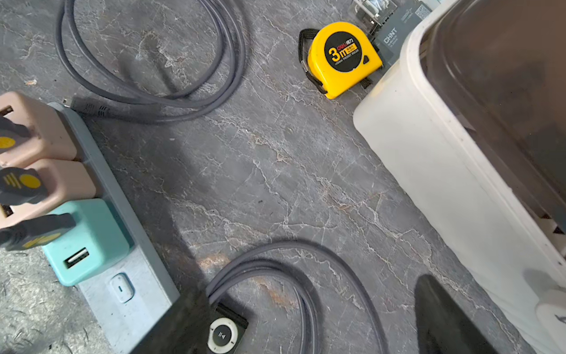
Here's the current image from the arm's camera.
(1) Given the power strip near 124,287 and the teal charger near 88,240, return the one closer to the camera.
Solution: the teal charger
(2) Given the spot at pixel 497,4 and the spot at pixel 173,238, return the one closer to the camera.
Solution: the spot at pixel 497,4
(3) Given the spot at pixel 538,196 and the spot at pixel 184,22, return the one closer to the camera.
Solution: the spot at pixel 538,196
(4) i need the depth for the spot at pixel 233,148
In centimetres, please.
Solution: 26.4 cm
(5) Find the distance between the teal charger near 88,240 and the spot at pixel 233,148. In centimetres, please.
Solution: 11.8 cm
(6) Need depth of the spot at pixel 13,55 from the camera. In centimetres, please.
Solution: 25.7 cm
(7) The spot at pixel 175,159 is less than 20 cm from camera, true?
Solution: no
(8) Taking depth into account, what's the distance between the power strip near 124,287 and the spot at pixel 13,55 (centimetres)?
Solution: 20.2 cm
